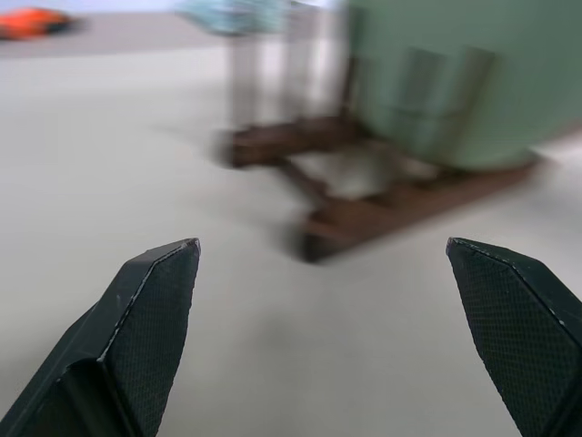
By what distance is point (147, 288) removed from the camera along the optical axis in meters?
0.070

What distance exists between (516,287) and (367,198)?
0.438 ft

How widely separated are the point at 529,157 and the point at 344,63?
0.498ft

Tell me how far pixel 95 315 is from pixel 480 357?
0.280 ft

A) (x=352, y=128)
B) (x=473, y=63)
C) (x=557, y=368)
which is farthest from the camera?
(x=352, y=128)

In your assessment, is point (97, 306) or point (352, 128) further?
point (352, 128)

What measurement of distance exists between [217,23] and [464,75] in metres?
0.449

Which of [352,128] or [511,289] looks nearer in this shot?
[511,289]

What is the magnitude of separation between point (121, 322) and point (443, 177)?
0.704ft

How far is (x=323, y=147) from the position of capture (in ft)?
0.898

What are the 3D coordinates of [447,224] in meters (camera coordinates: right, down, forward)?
(0.098, 0.003, 0.222)

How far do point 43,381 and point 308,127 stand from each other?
0.787 feet

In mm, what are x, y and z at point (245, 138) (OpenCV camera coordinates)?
(-30, -55, 244)

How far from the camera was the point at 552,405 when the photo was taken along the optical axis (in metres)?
0.062

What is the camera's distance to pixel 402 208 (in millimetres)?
201

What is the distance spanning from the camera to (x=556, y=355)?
61 mm

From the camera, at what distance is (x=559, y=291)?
0.068m

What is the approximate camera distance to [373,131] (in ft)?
0.864

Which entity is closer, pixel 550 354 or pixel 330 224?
pixel 550 354

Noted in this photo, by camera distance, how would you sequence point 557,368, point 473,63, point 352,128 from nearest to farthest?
point 557,368
point 473,63
point 352,128

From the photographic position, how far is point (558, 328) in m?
0.061

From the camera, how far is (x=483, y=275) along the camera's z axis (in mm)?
85

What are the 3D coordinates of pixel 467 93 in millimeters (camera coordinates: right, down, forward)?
(92, -66, 185)
